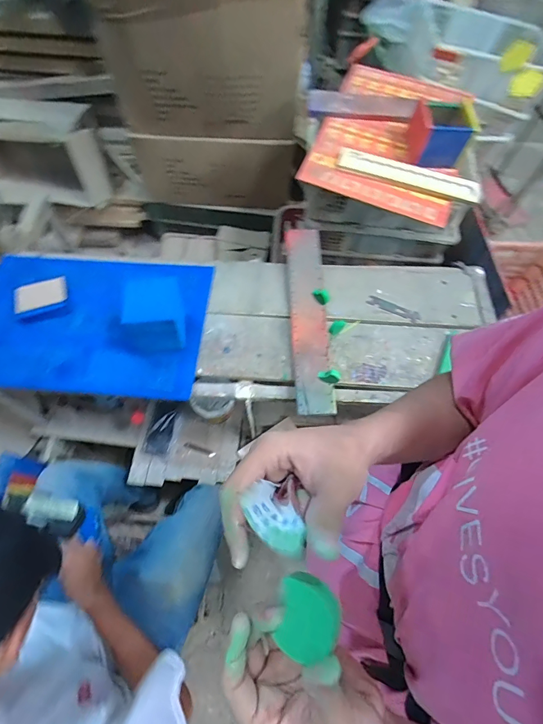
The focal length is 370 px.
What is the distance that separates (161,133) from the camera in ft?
4.381

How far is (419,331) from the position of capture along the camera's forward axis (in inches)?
37.27

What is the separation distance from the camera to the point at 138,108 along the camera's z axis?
4.174 ft

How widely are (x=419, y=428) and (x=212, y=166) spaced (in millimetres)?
1455

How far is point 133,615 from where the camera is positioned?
2.388 ft

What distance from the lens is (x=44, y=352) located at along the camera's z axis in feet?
2.975

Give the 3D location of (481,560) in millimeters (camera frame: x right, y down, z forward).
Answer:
(136, 128, 236)

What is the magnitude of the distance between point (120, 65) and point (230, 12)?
1.426 ft

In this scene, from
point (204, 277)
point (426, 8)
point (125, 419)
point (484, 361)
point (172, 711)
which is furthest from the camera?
point (426, 8)

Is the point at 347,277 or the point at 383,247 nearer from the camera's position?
the point at 347,277

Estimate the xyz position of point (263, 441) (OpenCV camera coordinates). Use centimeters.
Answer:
(-0.5, 5.3, 24.6)

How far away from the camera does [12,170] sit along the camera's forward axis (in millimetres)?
1571

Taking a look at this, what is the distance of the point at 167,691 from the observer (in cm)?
54.1

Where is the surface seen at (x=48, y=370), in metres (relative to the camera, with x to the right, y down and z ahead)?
(-0.538, 0.020, 0.882)

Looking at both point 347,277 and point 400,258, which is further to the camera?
point 400,258

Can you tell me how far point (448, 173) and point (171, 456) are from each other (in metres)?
1.175

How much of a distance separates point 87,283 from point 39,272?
0.154 meters

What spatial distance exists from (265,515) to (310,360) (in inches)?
26.70

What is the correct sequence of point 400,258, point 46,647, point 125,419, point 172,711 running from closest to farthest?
point 172,711, point 46,647, point 125,419, point 400,258

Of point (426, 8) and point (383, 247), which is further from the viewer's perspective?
point (426, 8)

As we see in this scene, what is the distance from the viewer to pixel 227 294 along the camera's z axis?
3.267 feet

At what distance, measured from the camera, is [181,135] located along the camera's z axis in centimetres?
135.3

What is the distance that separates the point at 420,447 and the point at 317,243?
82.9 cm
